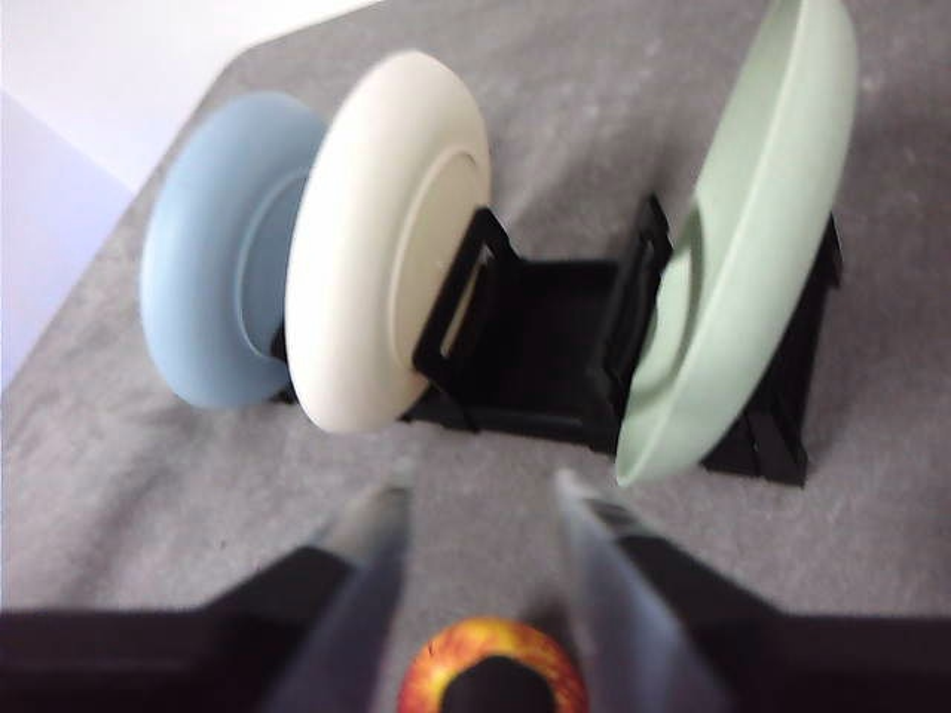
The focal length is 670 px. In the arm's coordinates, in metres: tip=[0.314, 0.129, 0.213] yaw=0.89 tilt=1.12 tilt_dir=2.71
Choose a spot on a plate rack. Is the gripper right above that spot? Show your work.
Plate rack: at (549, 349)
Spot straight below the gripper: (705, 697)
Gap right in the picture: about -0.050 m
Gap up in the picture: about 0.187 m
Picture right, in the arm's axes = (cos(yaw), sin(yaw)) = (cos(0.89), sin(0.89)) = (0.629, 0.777)
Picture up, in the arm's axes = (-sin(yaw), cos(yaw)) = (-0.777, 0.629)
Move = gap right * picture right + gap up * picture up = -0.050 * (0.629, 0.777) + 0.187 * (-0.777, 0.629) = (-0.177, 0.079) m
Target = tip + move = (0.314, 0.129) + (-0.177, 0.079) = (0.137, 0.208) m
Distance to move = sqrt((-0.177)^2 + 0.079^2) = 0.194 m
Lined up (within 0.02 m)? 0.194 >= 0.02, so no
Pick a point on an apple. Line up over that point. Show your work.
Apple: at (488, 637)
Spot straight below the gripper: (705, 697)
Gap right in the picture: about -0.068 m
Gap up in the picture: about 0.016 m
Picture right, in the arm's axes = (cos(yaw), sin(yaw)) = (cos(0.89), sin(0.89)) = (0.629, 0.777)
Picture up, in the arm's axes = (-sin(yaw), cos(yaw)) = (-0.777, 0.629)
Move = gap right * picture right + gap up * picture up = -0.068 * (0.629, 0.777) + 0.016 * (-0.777, 0.629) = (-0.055, -0.043) m
Target = tip + move = (0.314, 0.129) + (-0.055, -0.043) = (0.259, 0.086) m
Distance to move = sqrt((-0.055)^2 + (-0.043)^2) = 0.070 m
Lined up before moving (within 0.02 m)? 0.070 >= 0.02, so no
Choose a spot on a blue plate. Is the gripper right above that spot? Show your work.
Blue plate: at (208, 296)
Spot straight below the gripper: (705, 697)
Gap right in the picture: about -0.198 m
Gap up in the picture: about 0.189 m
Picture right, in the arm's axes = (cos(yaw), sin(yaw)) = (cos(0.89), sin(0.89)) = (0.629, 0.777)
Picture up, in the arm's axes = (-sin(yaw), cos(yaw)) = (-0.777, 0.629)
Move = gap right * picture right + gap up * picture up = -0.198 * (0.629, 0.777) + 0.189 * (-0.777, 0.629) = (-0.271, -0.035) m
Target = tip + move = (0.314, 0.129) + (-0.271, -0.035) = (0.043, 0.094) m
Distance to move = sqrt((-0.271)^2 + (-0.035)^2) = 0.273 m
Lined up (within 0.02 m)? 0.273 >= 0.02, so no
